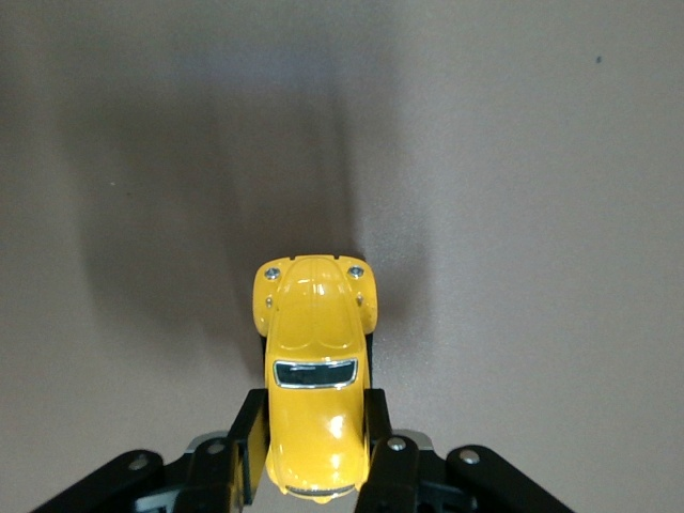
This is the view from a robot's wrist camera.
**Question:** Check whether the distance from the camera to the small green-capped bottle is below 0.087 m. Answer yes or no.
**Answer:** Not in frame

